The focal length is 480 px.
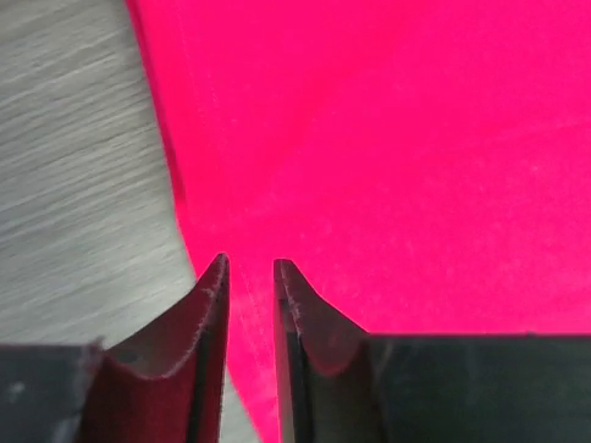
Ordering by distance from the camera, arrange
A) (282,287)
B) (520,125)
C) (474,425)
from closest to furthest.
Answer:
(474,425) → (282,287) → (520,125)

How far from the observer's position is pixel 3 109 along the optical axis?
0.586ft

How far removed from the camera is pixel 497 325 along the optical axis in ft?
0.862

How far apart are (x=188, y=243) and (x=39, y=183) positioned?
67mm

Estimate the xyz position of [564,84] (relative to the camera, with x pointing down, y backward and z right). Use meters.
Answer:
(-0.062, -0.222, 0.122)

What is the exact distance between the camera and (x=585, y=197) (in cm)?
24.5

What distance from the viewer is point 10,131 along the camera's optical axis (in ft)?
0.597

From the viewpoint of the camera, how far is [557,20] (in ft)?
0.691

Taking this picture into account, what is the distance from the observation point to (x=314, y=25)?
191 mm

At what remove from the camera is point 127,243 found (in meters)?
0.208

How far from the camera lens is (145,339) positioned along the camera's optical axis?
84mm

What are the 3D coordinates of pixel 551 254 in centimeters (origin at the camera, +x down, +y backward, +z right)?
(1.7, -25.3, 13.1)

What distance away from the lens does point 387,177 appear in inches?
8.65

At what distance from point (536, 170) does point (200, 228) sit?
16.1 cm

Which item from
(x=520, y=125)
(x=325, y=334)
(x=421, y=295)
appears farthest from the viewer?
(x=421, y=295)

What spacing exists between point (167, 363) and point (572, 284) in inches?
10.00

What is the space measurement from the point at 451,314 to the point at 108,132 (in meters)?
0.189

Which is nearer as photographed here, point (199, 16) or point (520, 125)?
point (199, 16)

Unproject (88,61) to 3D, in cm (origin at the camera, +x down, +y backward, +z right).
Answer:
(-6.2, -18.0, -8.1)

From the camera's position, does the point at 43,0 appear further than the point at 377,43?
No

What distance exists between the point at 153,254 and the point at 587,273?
0.224 metres

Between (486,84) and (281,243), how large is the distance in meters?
0.115

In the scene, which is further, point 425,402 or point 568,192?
point 568,192
